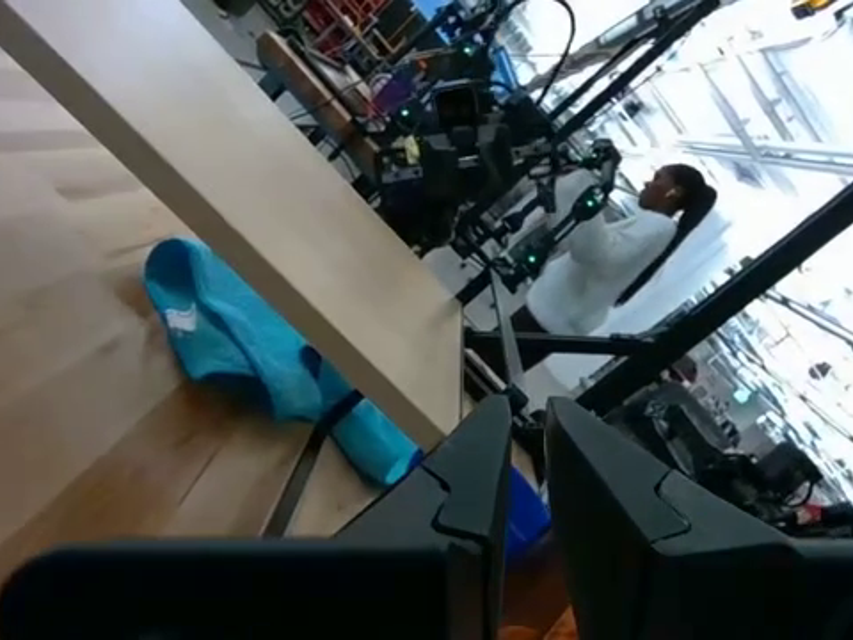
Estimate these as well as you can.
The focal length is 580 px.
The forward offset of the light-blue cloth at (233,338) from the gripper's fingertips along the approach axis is 0.255 m.
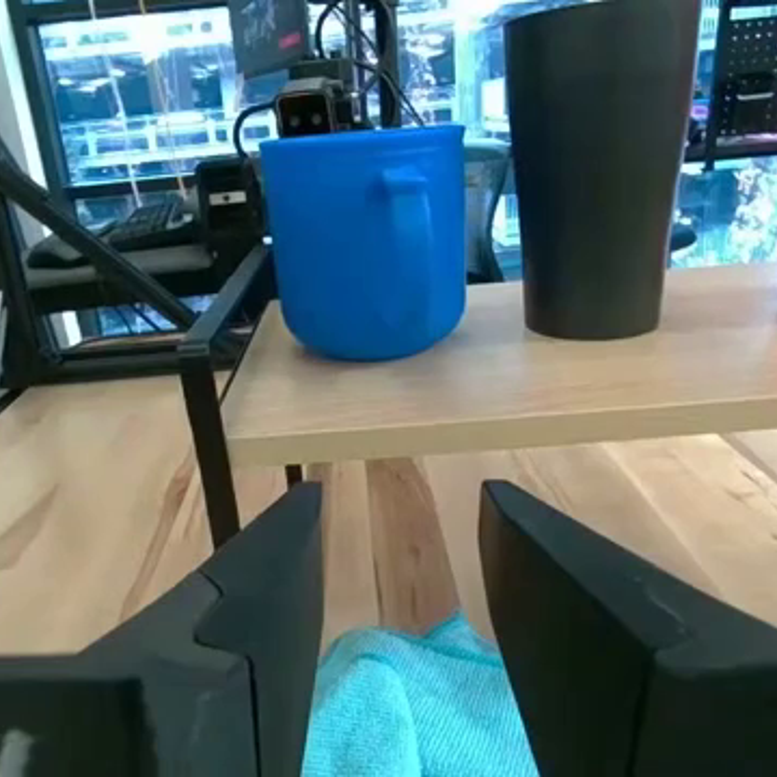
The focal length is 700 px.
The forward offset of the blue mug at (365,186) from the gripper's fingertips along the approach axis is 0.172 m.
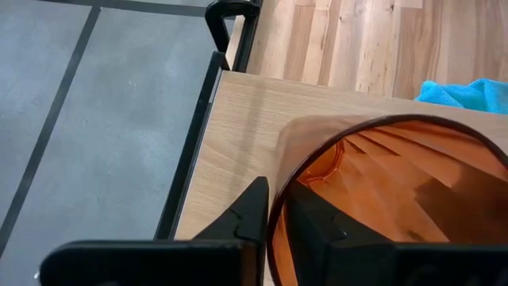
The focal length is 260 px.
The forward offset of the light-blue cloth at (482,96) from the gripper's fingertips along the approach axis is 0.264 m.
